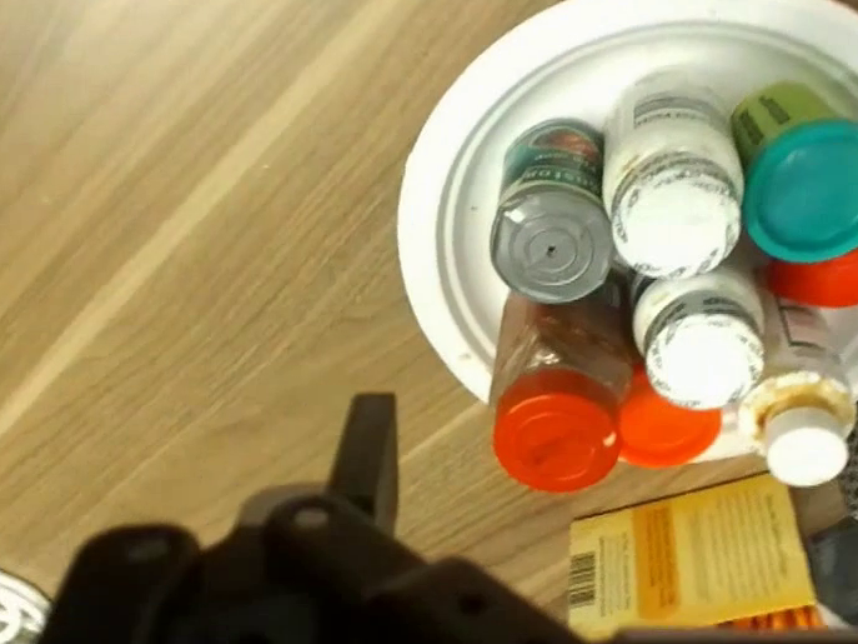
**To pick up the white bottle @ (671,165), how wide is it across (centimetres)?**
4.5 centimetres

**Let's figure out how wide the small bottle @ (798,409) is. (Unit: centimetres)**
3.5 centimetres

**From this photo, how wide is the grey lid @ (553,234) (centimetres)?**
4.1 centimetres

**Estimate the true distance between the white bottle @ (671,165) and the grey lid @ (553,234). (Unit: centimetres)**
4.6 centimetres

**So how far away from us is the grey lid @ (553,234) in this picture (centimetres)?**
31.1 centimetres

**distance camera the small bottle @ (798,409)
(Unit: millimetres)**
318 millimetres

